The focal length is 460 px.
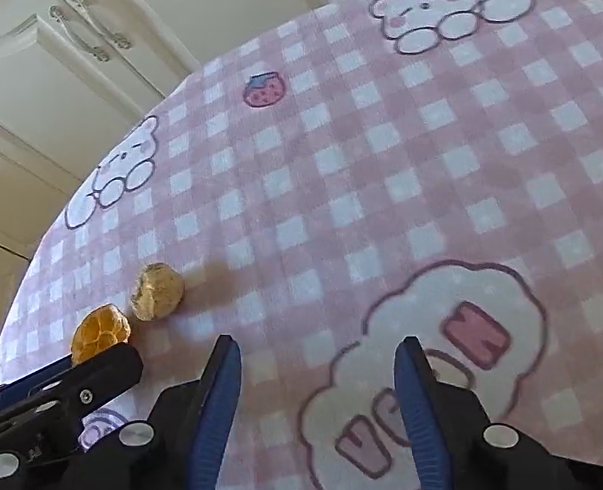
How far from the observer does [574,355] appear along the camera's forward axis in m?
0.128

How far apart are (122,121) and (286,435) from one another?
80.9cm

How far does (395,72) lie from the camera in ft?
0.635

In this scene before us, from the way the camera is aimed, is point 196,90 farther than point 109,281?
Yes

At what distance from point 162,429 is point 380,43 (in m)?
0.190

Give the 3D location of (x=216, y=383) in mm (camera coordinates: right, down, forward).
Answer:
(-20, 32, 102)

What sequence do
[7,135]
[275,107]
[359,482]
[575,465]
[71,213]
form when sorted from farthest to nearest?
[7,135] → [71,213] → [275,107] → [359,482] → [575,465]

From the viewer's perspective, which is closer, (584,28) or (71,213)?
(584,28)

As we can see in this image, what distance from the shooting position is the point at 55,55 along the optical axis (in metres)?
0.646

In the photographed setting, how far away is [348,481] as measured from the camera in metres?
0.144

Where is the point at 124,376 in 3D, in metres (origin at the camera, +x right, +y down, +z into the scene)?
(-0.072, 0.054, 0.174)

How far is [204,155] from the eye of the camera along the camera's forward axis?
22.1 cm

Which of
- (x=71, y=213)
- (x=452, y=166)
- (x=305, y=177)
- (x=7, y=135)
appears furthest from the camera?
(x=7, y=135)

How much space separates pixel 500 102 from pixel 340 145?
70 millimetres

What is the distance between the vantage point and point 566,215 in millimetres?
144

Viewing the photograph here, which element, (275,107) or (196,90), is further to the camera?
(196,90)

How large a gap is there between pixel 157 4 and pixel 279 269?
591mm

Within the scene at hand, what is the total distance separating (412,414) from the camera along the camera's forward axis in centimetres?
10.3

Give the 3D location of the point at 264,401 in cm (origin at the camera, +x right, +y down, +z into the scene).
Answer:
(-1.4, 5.9, 16.7)

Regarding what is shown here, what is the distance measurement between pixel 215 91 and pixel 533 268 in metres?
0.182

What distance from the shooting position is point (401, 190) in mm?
174

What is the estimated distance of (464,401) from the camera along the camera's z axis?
91 millimetres

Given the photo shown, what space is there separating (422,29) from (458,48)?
0.023 m
